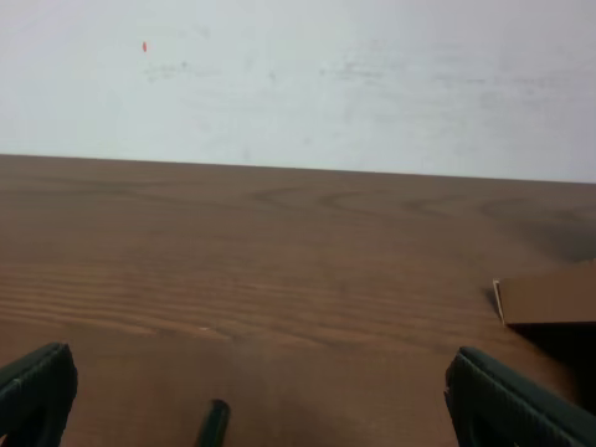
<question>Estimate the left/right move needed to align the gripper with the cardboard located at (x=591, y=292). (in metres)</question>
<answer>right: 0.222 metres</answer>
<question>Would a 0.3 metres advance of the TCP along its approach vector fall short of the cardboard located at (x=591, y=292)? Reply YES or NO.</question>
<answer>NO</answer>
